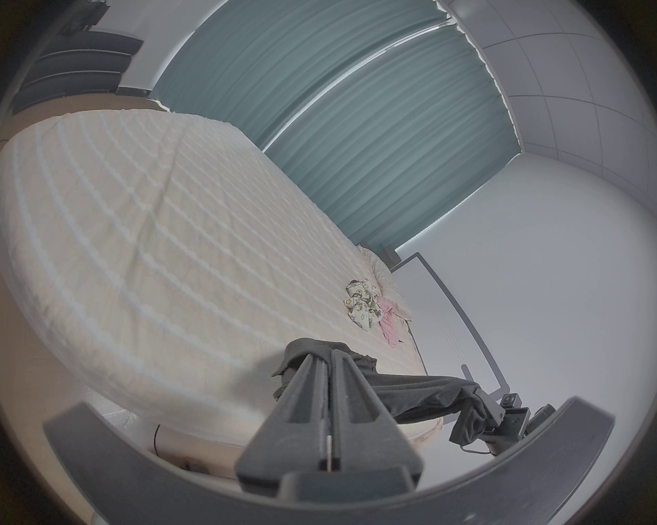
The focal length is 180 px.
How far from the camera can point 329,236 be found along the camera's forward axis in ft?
3.87

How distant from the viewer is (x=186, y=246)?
1.020ft

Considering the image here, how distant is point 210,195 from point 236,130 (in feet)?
3.28

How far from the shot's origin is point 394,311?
1293 millimetres

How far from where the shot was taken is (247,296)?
37.6 centimetres

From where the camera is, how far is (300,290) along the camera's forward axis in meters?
0.56

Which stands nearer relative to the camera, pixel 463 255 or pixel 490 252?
pixel 490 252

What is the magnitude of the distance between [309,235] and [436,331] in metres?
1.14

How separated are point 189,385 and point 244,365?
105mm

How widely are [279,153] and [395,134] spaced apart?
3.653 feet

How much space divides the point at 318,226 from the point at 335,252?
207 millimetres

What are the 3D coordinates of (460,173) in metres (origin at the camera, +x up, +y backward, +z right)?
(0.997, -1.569, 1.484)

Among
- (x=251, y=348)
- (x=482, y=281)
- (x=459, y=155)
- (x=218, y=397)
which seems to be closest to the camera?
(x=218, y=397)

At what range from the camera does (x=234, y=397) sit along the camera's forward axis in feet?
0.72

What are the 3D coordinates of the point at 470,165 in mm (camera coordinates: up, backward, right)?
(1097, -1502, 1610)

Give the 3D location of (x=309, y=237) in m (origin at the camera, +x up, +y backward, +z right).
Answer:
(0.127, -0.885, -0.093)

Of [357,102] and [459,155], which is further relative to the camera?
[459,155]

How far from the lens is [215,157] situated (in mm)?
591

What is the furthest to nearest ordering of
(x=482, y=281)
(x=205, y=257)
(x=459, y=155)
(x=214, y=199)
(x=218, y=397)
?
(x=459, y=155) > (x=482, y=281) > (x=214, y=199) > (x=205, y=257) > (x=218, y=397)

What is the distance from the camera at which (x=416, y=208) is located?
6.044 ft

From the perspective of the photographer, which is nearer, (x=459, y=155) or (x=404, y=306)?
(x=404, y=306)

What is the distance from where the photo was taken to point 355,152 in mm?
1502

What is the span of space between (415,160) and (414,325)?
156.9 centimetres
